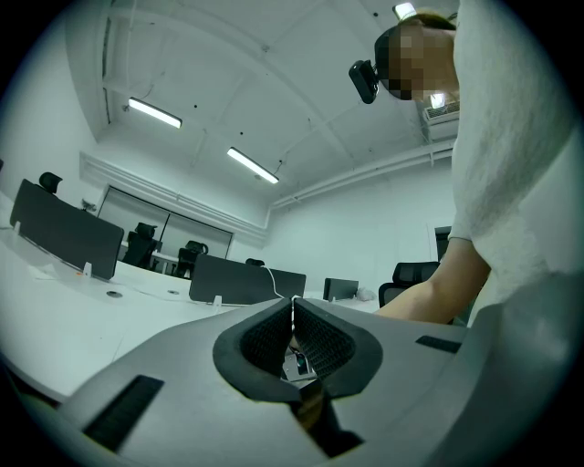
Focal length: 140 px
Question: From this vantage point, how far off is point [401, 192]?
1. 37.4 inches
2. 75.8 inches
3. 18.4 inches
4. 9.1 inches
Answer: 2

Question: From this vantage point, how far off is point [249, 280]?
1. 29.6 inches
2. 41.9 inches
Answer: 1

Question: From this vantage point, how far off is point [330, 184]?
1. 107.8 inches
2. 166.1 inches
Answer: 1

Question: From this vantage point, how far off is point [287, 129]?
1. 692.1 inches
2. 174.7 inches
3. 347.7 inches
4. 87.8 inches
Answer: 4

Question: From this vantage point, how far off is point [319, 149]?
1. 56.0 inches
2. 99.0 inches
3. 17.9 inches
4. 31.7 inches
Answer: 2

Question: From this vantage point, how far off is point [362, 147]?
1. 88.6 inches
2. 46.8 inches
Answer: 1

